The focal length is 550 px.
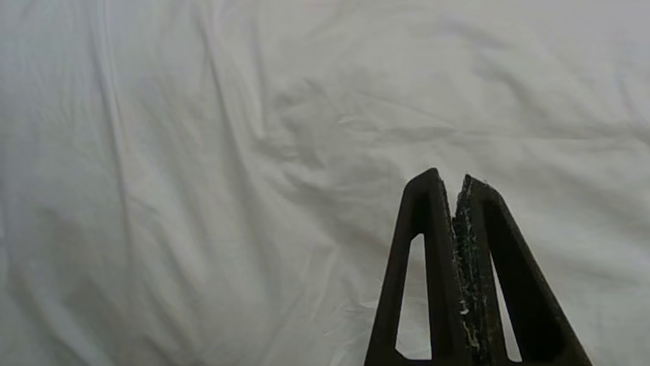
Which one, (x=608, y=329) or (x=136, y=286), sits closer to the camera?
(x=608, y=329)

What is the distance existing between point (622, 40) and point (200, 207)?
326mm

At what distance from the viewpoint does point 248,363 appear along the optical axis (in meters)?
0.445

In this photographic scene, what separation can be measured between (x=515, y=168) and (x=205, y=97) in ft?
0.743

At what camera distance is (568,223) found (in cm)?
35.7

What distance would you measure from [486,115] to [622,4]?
0.439 ft

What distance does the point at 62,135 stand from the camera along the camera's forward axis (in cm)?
44.4

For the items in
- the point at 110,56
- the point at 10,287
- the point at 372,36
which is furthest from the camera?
the point at 10,287

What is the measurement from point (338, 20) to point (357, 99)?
0.219ft

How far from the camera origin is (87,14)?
1.490 ft

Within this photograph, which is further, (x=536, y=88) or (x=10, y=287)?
(x=10, y=287)

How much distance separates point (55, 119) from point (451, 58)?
294 millimetres

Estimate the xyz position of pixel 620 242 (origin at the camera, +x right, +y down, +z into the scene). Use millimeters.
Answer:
(203, 40, 350)

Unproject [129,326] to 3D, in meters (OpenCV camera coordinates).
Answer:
(-0.152, 0.113, 0.455)

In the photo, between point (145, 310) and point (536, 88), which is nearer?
point (536, 88)

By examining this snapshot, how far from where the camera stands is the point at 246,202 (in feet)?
1.372

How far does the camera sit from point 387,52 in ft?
1.288

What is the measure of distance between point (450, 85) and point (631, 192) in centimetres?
14.4

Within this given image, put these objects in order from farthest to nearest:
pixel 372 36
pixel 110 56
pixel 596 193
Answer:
1. pixel 110 56
2. pixel 372 36
3. pixel 596 193

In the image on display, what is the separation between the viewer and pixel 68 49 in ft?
1.471

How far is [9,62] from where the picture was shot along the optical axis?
1.506ft

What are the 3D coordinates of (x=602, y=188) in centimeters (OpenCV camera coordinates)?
(18.8, 0.3, 35.0)

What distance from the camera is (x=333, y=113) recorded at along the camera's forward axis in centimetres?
39.5
